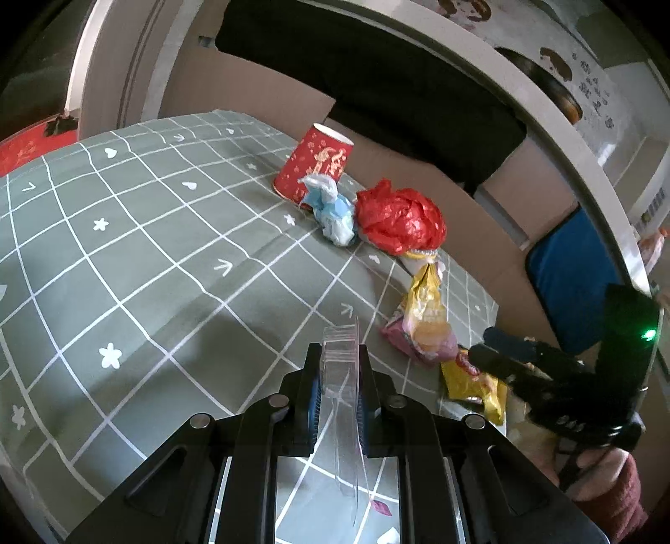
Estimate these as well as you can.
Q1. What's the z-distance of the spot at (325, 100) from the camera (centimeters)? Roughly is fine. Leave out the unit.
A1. 37

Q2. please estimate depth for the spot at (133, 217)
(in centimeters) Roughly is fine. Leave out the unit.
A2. 14

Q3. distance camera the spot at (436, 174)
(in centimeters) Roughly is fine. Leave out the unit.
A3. 38

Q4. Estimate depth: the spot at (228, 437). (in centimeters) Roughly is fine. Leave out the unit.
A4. 6

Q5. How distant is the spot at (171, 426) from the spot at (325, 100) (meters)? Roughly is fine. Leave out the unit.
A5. 0.48

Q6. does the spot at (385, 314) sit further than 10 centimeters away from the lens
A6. yes

